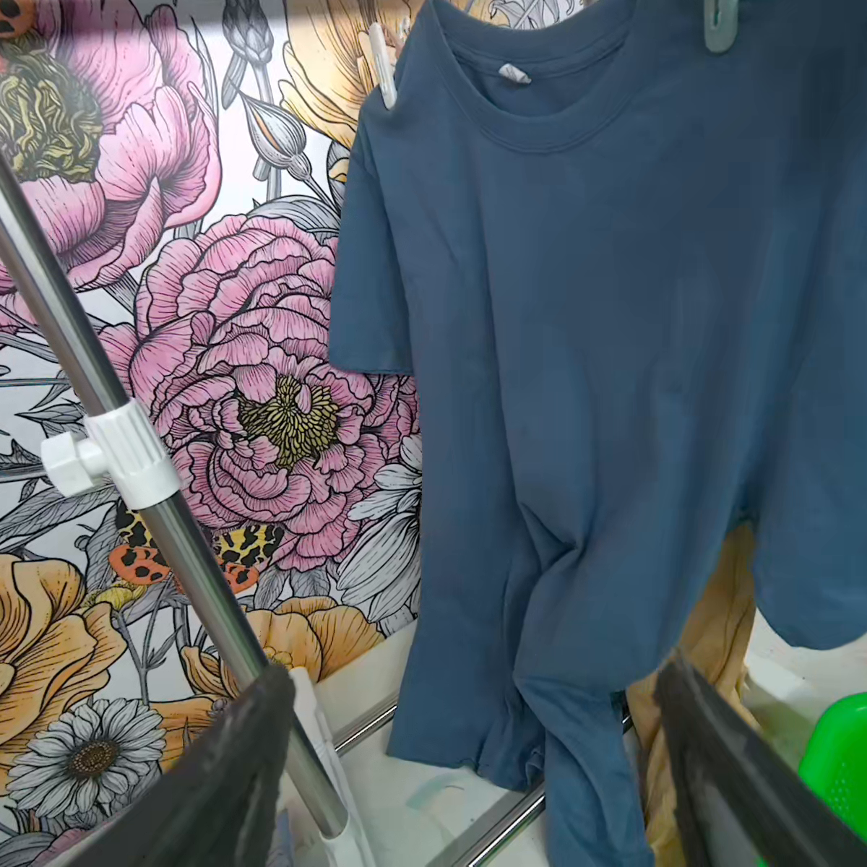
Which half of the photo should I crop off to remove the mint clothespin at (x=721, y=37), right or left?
Right
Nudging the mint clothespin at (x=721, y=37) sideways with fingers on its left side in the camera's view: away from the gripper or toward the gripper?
Away from the gripper
